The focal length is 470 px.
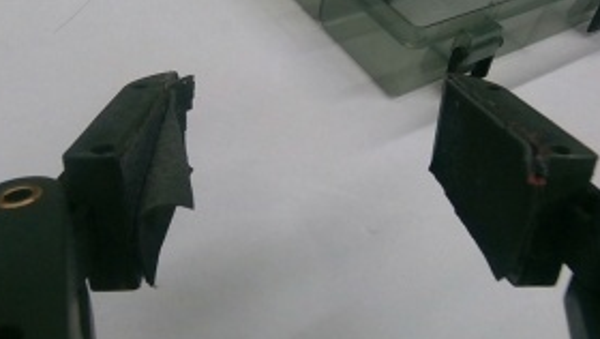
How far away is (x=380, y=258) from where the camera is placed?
0.168 meters

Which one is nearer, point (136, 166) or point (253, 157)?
point (136, 166)

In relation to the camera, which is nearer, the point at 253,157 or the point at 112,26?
the point at 253,157

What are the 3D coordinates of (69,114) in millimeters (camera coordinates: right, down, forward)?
(-96, -23, 189)

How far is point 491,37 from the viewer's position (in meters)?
0.206

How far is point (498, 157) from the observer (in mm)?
88

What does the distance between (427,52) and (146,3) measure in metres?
0.148

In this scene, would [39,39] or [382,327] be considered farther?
[39,39]

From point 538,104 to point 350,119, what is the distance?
9.8cm

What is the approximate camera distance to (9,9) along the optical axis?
0.224 meters

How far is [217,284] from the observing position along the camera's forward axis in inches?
6.08

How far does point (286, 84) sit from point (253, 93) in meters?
0.016

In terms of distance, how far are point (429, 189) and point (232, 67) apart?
0.106 meters

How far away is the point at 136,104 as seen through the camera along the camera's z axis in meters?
0.090

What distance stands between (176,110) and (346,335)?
0.300 ft

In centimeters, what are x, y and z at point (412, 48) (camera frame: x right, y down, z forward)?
(4.6, -5.0, 18.9)

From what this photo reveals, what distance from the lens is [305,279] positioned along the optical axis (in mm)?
160

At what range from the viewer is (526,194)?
0.267 ft

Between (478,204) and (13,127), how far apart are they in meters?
0.175

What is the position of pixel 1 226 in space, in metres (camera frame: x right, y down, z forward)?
(-0.042, 0.008, 0.065)

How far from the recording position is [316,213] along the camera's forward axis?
0.577 feet

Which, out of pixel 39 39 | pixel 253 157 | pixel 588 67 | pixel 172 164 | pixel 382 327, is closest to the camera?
pixel 172 164

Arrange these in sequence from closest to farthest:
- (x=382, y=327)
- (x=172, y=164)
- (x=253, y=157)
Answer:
(x=172, y=164)
(x=382, y=327)
(x=253, y=157)
